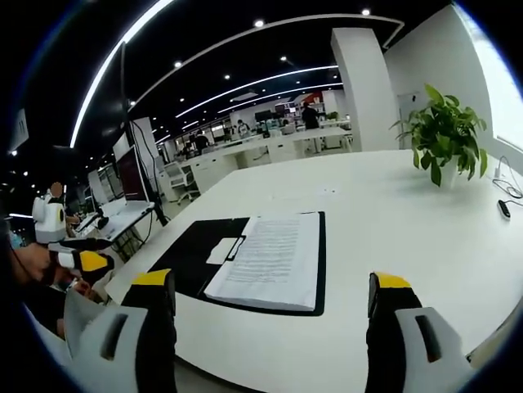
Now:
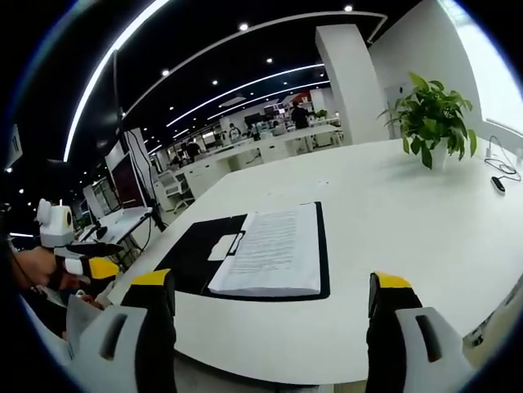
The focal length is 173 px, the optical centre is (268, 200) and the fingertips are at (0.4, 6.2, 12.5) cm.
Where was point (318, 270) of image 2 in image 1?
[314, 286]
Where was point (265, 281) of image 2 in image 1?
[261, 292]
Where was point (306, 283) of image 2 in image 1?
[301, 299]
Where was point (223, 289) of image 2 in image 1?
[219, 296]
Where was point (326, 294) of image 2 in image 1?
[320, 311]
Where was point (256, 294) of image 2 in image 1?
[252, 304]
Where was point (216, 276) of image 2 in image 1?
[213, 281]
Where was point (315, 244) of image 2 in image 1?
[315, 258]
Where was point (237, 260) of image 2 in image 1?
[235, 267]
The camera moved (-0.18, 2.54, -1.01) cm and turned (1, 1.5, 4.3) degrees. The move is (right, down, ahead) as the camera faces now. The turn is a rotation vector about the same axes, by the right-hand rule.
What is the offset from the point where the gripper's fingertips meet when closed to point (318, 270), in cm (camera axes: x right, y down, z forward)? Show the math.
Same point in image 1: (314, 286)
Lens distortion: too large to triangulate
Depth ~ 27.3 cm
Right of the camera ~ 8.6 cm
Down from the camera ~ 12.1 cm
From the fingertips = (right, down, depth) - fingertips = (8.6, 12.1, 27.3) - (0.4, 6.2, 12.5) = (8.2, 5.9, 14.8) cm
Would closing now pinch that exact spot? no
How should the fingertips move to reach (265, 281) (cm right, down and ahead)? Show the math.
Same point in image 1: (261, 292)
Lens distortion: too large to triangulate
Depth ~ 28.4 cm
Right of the camera ~ -0.6 cm
Down from the camera ~ 14.3 cm
From the fingertips = (right, down, depth) - fingertips = (-0.6, 14.3, 28.4) - (0.4, 6.2, 12.5) = (-1.0, 8.1, 15.9) cm
Would closing now pinch that exact spot? no
